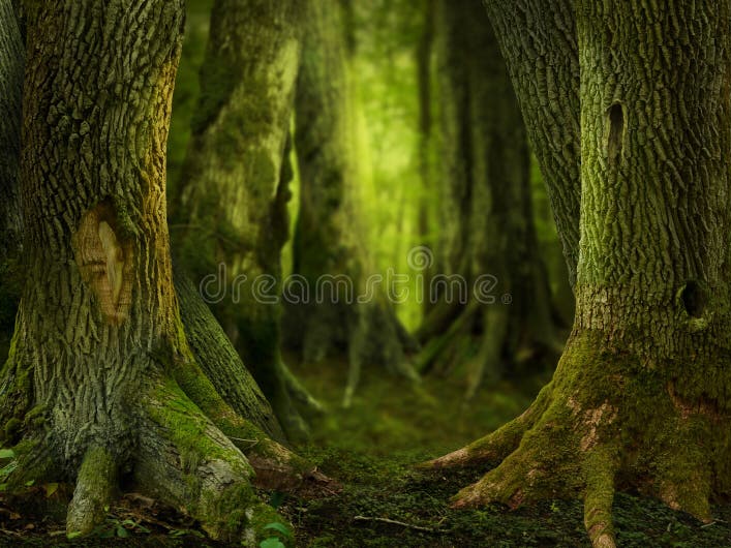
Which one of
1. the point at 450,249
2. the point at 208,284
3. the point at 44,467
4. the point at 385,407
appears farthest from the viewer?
the point at 450,249

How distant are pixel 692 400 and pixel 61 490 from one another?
4.08 metres

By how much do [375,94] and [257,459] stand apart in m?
15.9

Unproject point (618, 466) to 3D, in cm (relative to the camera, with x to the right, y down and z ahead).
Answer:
(168, 128, 486)

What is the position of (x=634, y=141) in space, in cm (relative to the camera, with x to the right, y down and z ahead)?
(178, -88, 485)

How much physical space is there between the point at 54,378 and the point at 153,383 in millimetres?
604

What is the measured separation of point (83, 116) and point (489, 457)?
12.0ft

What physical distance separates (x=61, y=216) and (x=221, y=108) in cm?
328

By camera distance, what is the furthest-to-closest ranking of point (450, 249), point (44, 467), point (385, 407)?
point (450, 249), point (385, 407), point (44, 467)

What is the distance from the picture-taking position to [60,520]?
420 cm

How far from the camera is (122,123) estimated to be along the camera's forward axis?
4.38 metres

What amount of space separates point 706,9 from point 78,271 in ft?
14.2

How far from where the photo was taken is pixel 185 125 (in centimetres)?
1236

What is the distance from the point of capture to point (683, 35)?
4.73 metres

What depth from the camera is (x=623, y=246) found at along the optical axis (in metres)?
4.94

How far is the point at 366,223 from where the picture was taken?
10.5 m

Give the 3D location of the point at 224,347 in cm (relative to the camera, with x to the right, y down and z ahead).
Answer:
(-112, 59, 582)

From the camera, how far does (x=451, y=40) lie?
11.3 meters

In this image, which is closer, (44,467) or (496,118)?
(44,467)

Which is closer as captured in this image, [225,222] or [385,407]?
[225,222]

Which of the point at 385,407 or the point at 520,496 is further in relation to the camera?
the point at 385,407

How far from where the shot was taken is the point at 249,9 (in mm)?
7399

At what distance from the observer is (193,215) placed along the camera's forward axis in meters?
7.13
